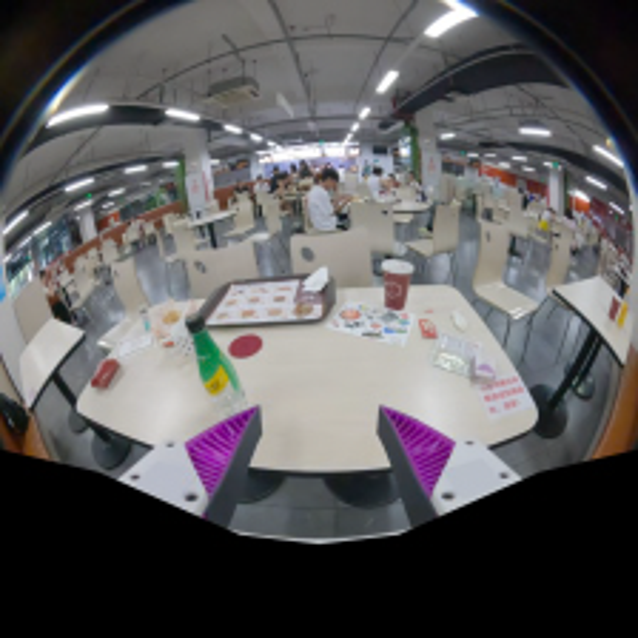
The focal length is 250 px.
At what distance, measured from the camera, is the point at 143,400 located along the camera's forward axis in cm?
45.3

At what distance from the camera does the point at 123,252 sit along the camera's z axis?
4.479m

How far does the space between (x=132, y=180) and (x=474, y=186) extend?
10236 mm

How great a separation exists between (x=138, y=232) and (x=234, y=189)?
2.855 metres

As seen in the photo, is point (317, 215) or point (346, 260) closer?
point (346, 260)

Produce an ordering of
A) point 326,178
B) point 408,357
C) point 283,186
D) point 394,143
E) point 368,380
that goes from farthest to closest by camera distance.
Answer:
point 394,143
point 283,186
point 326,178
point 408,357
point 368,380

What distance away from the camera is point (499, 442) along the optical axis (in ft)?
1.020

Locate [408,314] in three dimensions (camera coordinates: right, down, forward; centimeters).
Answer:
(24.6, -0.8, 66.6)

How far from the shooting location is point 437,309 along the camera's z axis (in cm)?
67.8

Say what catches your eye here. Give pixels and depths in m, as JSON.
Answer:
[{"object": "round table", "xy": [314, 400], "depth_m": 0.456}, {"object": "person", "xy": [323, 203], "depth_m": 2.465}, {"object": "small red disc", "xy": [246, 346], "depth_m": 0.608}]

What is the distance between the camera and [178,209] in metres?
5.713

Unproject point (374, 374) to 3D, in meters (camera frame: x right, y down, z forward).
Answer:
(0.111, 0.118, 0.498)

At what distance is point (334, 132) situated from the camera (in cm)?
626.8

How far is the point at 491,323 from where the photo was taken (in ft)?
5.868

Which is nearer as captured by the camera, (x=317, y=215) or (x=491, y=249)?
(x=491, y=249)

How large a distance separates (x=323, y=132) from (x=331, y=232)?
6143mm

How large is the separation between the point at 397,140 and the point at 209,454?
8.716 metres

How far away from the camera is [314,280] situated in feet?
2.682
